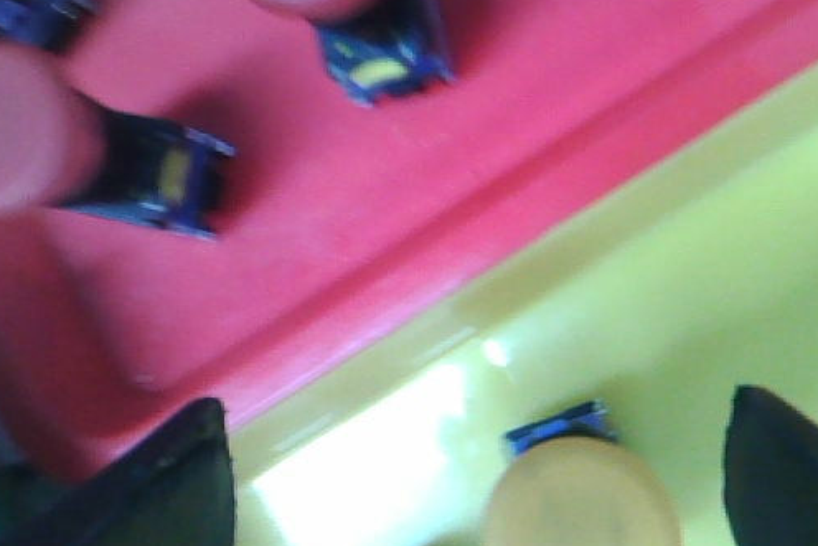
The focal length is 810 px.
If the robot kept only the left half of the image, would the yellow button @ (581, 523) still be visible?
no

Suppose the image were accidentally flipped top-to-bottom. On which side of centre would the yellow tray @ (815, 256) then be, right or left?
right

